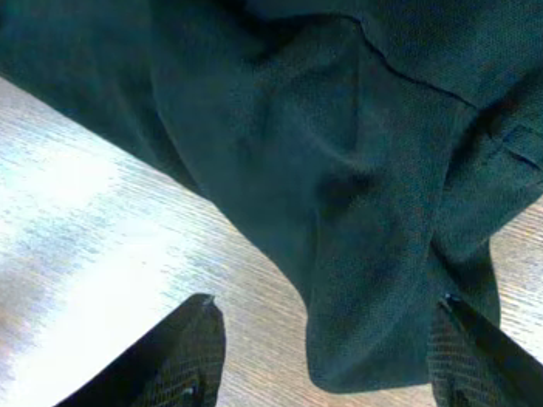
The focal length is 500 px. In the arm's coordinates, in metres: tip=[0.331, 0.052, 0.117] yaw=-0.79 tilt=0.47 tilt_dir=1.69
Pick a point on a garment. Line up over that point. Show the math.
Garment: at (359, 171)
Where the gripper would land: (418, 203)
Error right in the image ≈ -0.024 m
Error up in the image ≈ 0.008 m
Image right, in the arm's axes = (cos(yaw), sin(yaw)) = (cos(-0.79), sin(-0.79)) = (0.704, -0.710)
Image up, in the arm's axes = (-sin(yaw), cos(yaw)) = (0.710, 0.704)
Move = error right * image right + error up * image up = -0.024 * (0.704, -0.710) + 0.008 * (0.710, 0.704) = (-0.011, 0.023) m
Target = tip + move = (0.331, 0.052) + (-0.011, 0.023) = (0.320, 0.075) m
Distance to move = sqrt((-0.011)^2 + 0.023^2) = 0.025 m
Lined up before moving (within 0.02 m)? 0.025 >= 0.02, so no
